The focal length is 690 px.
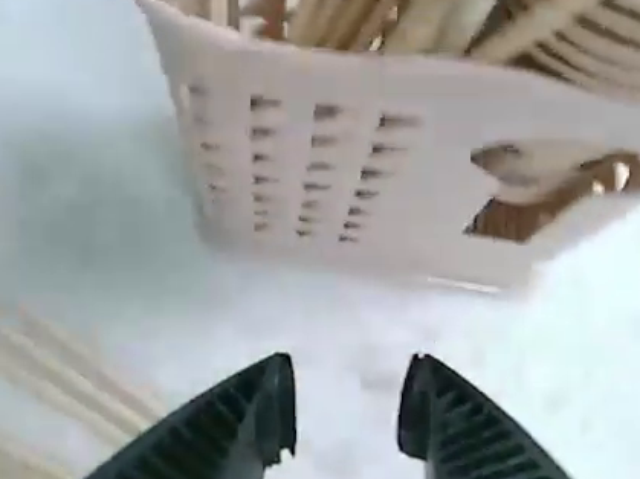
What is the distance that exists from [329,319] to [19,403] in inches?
4.64

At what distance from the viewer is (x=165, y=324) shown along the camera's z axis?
262 millimetres

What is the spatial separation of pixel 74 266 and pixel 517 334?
177 millimetres

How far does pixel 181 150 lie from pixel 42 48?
0.07 metres

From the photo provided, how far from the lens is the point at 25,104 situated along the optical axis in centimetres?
28.2

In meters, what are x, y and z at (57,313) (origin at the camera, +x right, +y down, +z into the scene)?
(-0.098, 0.028, 0.258)

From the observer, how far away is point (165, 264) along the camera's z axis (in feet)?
0.88

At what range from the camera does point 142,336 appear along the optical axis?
0.26 meters

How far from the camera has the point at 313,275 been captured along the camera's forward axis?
10.89 inches

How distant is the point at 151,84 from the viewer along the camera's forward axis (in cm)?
29.2

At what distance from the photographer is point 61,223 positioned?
26.8cm

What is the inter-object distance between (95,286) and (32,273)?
2.4 cm

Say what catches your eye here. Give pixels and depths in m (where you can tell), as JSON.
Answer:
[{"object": "basket", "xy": [433, 163]}, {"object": "loose wooden chopsticks", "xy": [35, 379], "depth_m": 0.249}]

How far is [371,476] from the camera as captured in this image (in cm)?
25.8

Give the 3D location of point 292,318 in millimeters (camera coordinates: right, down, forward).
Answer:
(-11, 31, 270)

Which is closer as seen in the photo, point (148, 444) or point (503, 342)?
point (148, 444)

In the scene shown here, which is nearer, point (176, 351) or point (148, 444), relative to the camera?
point (148, 444)
